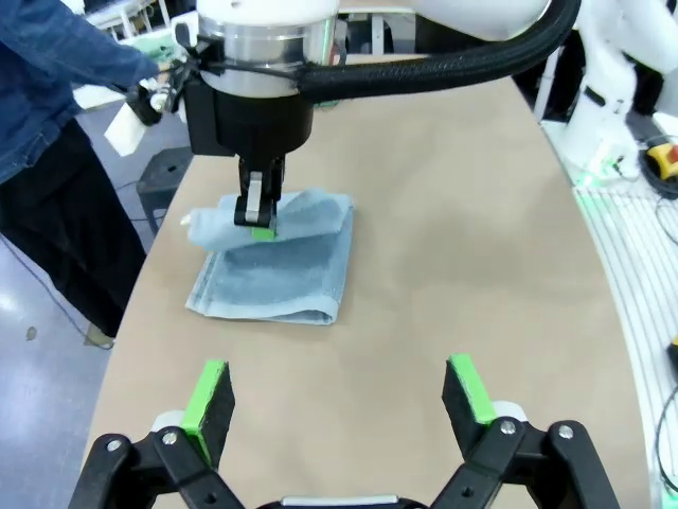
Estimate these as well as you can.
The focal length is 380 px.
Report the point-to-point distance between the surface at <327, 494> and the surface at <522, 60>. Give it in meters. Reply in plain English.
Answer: That's roughly 0.35 m.
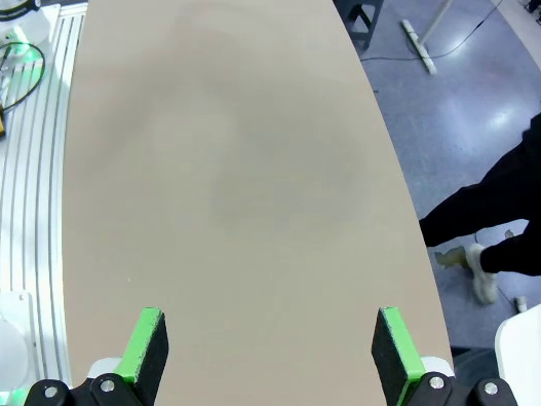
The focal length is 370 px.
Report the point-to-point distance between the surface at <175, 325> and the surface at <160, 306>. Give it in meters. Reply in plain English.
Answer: That's roughly 0.03 m.
